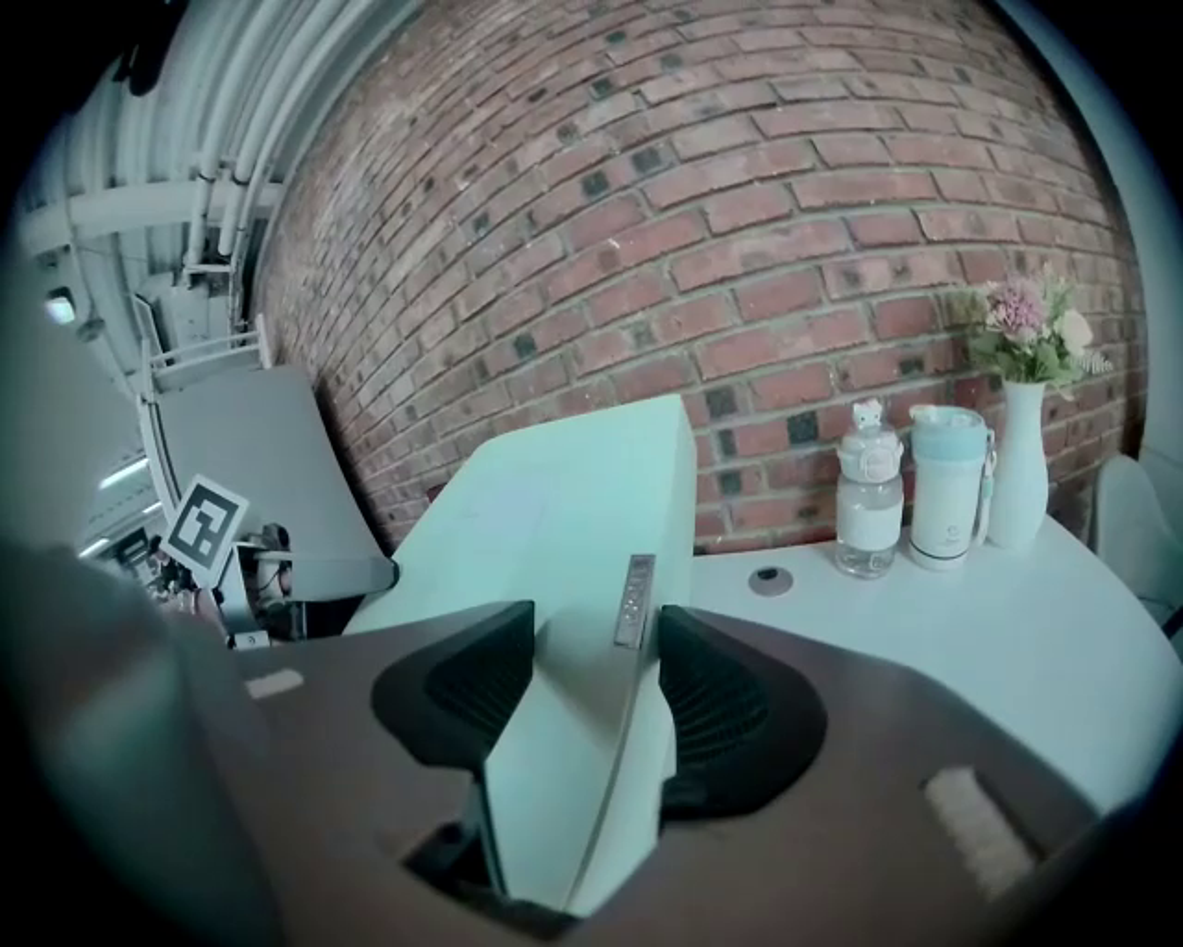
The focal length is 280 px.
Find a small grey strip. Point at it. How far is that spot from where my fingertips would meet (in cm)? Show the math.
Where the fingertips would meet: at (580, 597), depth ≈ 10.7 cm
Small grey strip: at (633, 602), depth ≈ 9.6 cm
Forward = object depth - fingertip depth = 9.6 - 10.7 = -1.1 cm
Right of the fingertips ≈ 2.0 cm
Down from the fingertips ≈ -0.3 cm
Straight-line distance = √(forward² + right² + down²) = √((-1.1)² + 2.0² + (-0.3)²) = 2.3 cm
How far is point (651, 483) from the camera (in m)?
0.119
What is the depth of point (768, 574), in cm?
32.8
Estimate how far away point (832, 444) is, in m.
0.308
